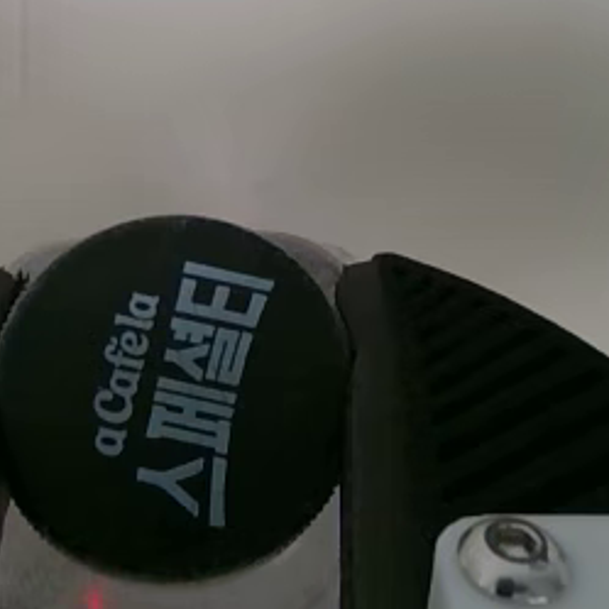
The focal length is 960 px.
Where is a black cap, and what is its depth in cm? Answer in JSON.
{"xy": [172, 365], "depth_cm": 10.1}
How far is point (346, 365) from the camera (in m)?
0.10
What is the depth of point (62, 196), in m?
0.27
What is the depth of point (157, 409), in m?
0.10
